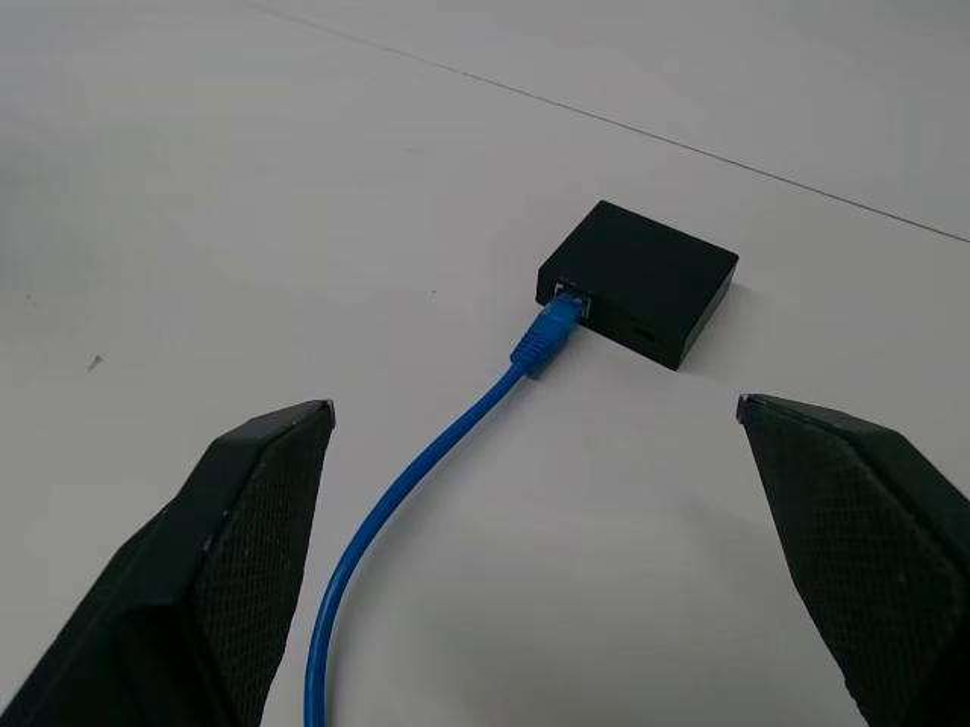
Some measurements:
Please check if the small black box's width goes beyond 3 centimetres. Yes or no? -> yes
